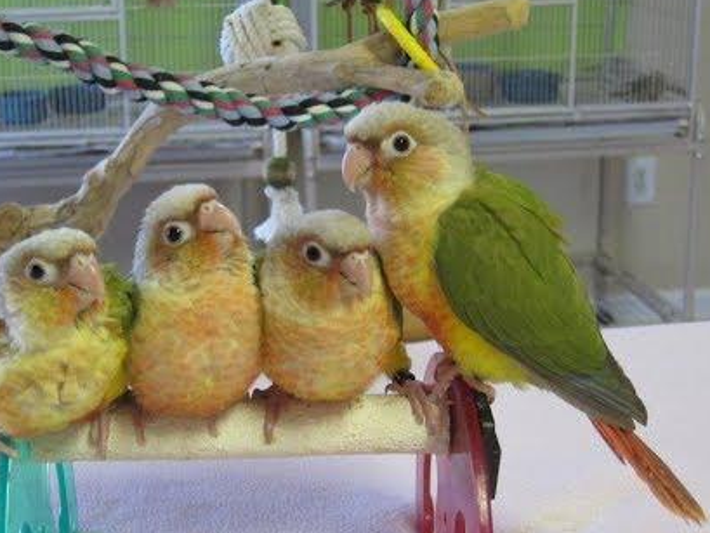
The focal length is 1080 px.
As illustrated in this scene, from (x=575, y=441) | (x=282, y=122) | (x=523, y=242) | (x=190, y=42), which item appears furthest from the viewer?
(x=190, y=42)

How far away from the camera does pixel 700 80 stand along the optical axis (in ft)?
6.42

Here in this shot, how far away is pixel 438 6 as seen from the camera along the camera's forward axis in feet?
2.33

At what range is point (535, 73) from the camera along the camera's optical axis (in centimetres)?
164

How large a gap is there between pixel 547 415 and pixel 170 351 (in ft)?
1.51

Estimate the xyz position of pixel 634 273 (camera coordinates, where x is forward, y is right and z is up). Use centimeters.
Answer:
(204, 52, -1)

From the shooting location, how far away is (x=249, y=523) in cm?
76

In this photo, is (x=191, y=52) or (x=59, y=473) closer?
(x=59, y=473)

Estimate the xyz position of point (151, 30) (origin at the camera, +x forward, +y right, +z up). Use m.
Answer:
(1.55, -0.29, 0.33)

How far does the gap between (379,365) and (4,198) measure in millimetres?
1329

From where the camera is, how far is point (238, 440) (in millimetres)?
606

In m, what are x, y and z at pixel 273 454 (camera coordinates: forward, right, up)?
(0.61, -0.05, -0.11)

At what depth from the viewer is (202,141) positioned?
1589 mm

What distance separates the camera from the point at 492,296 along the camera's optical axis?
0.58 m

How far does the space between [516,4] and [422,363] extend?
1.27 feet

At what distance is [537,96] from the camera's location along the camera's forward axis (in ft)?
5.36

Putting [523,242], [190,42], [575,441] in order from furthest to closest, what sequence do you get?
[190,42]
[575,441]
[523,242]

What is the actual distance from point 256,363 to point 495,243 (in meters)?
0.15

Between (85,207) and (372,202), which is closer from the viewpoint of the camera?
(372,202)

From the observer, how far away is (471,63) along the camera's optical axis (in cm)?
164

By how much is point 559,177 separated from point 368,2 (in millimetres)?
1215

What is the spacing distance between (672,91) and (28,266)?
1.35 m

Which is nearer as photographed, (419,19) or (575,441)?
(419,19)
